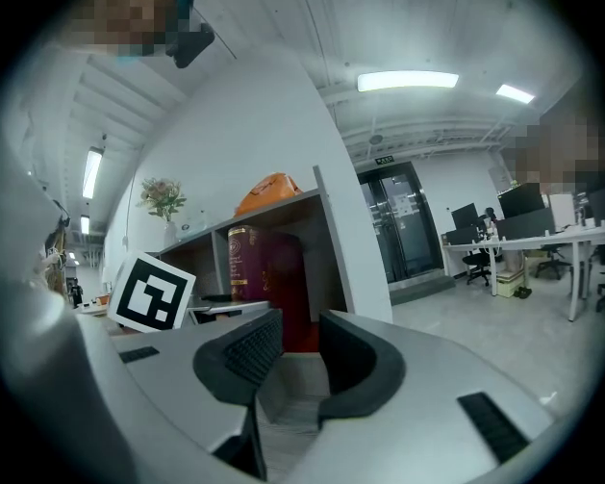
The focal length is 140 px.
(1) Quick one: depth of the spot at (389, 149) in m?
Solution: 2.40
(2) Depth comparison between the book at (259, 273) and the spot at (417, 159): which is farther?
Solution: spot at (417, 159)
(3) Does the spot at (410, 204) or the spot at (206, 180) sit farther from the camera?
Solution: spot at (410, 204)
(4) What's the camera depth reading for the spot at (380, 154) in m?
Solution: 2.44
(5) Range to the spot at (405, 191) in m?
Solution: 2.74
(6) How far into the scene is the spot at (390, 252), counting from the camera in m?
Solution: 2.77
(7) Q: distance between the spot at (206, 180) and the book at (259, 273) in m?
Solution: 0.53
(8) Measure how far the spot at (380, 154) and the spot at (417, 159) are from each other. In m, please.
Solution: 1.11
